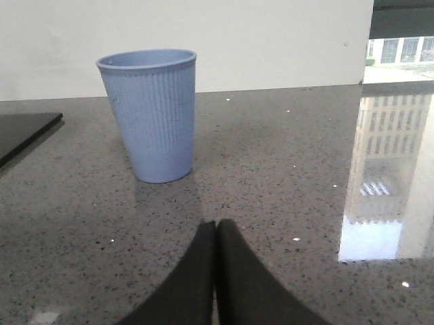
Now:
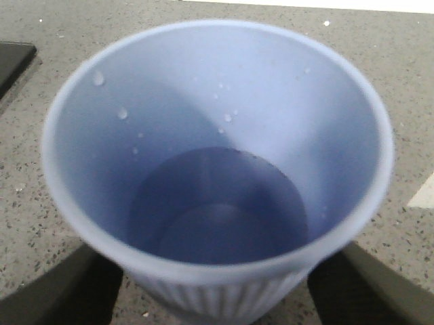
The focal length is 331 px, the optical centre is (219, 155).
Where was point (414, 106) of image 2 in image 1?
[275, 116]
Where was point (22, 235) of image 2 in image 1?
[61, 170]
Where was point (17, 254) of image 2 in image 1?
[59, 174]
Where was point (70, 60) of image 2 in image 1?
[82, 118]
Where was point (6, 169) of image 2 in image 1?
[50, 153]
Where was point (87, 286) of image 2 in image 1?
on the gripper
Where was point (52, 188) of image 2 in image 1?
[100, 65]
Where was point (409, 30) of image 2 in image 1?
[279, 93]
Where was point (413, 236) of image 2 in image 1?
[262, 152]
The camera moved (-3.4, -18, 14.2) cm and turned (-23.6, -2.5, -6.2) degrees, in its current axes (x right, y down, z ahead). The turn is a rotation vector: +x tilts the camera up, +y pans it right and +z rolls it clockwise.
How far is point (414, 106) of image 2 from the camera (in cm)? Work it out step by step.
Same point in image 1: (275, 116)
Lens distortion: small
Corrected for the turn = (275, 116) rotated by (23.6, 2.5, 6.2) degrees = (312, -31)
Disparity in y = -31 − 106 = -137 px
Pixels from centre = -31 − 155 = -186 px
Depth = (focal length × move down − pixels from centre × move ahead) / disparity = (331 × (-18) − (-186) × 14.2) / (-137) = (-5958 − (-2641.2)) / (-137) = -3316.8 / (-137) = 24.2 cm
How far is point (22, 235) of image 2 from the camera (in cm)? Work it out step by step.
Same point in image 1: (61, 170)
Lens distortion: small
Corrected for the turn = (61, 170) rotated by (23.6, 2.5, 6.2) degrees = (74, 11)
Disparity in y = 11 − 235 = -224 px
Pixels from centre = 11 − 155 = -144 px
Depth = (focal length × move down − pixels from centre × move ahead) / disparity = (331 × (-18) − (-144) × 14.2) / (-224) = (-5958 − (-2044.8)) / (-224) = -3913.2 / (-224) = 17.5 cm
